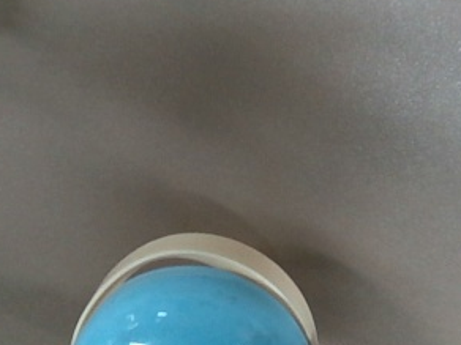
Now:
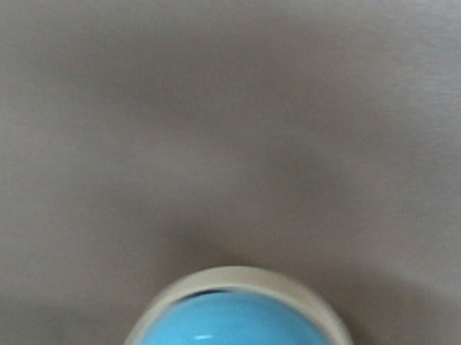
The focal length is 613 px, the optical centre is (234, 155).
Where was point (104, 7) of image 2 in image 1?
[173, 32]
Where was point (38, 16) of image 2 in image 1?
[111, 37]
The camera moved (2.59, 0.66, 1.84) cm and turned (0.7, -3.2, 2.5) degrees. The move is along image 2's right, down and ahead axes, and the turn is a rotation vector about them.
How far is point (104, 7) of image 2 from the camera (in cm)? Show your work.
Match in image 1: (173, 32)
Lens distortion: small
Corrected for the turn = (173, 32) rotated by (-0.7, 3.2, -2.5) degrees = (202, 42)
Disparity in x = 202 - 104 = 98 px
Pixels from centre = 202 - 234 = -32 px
Depth = (focal length · move right - pixels from centre · move ahead) / disparity = (613 · 2.59 - (-32) · 1.84) / 98 = (1587.67 - (-58.88)) / 98 = 1646.55 / 98 = 16.8 cm
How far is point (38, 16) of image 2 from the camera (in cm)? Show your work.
Match in image 1: (111, 37)
Lens distortion: small
Corrected for the turn = (111, 37) rotated by (-0.7, 3.2, -2.5) degrees = (142, 51)
Disparity in x = 142 - 38 = 104 px
Pixels from centre = 142 - 234 = -92 px
Depth = (focal length · move right - pixels from centre · move ahead) / disparity = (613 · 2.59 - (-92) · 1.84) / 104 = (1587.67 - (-169.28)) / 104 = 1756.95 / 104 = 16.9 cm
